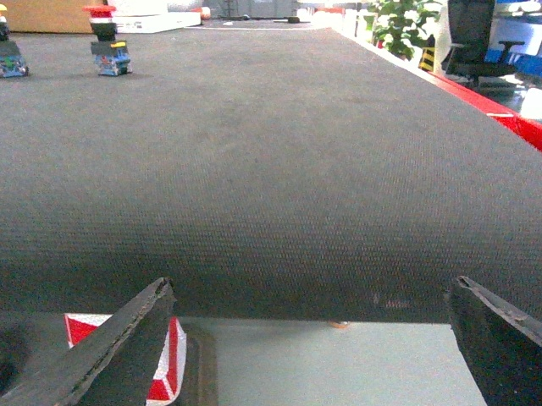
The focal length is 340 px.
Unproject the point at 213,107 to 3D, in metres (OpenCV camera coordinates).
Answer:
(-0.058, -0.096, 0.318)

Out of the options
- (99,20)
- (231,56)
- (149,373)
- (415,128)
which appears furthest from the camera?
(231,56)

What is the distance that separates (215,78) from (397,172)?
1.024 feet

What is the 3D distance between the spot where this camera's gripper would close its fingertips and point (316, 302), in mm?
76

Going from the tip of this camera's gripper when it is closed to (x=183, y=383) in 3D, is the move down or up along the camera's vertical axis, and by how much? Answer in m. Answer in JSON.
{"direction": "down", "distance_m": 0.426}

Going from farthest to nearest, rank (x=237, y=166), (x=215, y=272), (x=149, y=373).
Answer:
(x=237, y=166) > (x=215, y=272) > (x=149, y=373)

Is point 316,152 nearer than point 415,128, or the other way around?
point 316,152

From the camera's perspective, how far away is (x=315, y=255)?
0.570ft

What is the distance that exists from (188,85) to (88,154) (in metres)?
0.204

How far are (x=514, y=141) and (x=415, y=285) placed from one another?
15.9 centimetres

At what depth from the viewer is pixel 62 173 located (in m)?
0.204

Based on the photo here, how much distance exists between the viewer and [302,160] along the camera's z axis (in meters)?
0.220

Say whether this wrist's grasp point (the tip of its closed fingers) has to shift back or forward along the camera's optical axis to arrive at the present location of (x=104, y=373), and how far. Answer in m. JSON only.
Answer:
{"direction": "back", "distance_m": 0.035}

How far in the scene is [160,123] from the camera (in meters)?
0.279

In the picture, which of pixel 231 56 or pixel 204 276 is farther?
pixel 231 56

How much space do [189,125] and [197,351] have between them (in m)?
0.867

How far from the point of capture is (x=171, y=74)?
448 millimetres

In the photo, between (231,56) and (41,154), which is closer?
(41,154)

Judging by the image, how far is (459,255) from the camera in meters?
0.173

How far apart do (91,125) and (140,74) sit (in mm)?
214

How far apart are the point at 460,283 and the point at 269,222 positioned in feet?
0.328

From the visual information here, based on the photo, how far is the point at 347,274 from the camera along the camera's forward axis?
17.1 cm

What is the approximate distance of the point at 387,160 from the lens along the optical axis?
22.1 cm

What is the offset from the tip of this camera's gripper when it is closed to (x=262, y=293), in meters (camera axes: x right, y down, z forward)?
(-0.016, 0.019, 0.069)

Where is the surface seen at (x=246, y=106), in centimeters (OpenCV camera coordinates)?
(-2.8, -9.9, 32.2)

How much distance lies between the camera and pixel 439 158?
223 mm

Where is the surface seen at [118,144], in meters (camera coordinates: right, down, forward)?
(-0.111, -0.047, 0.239)
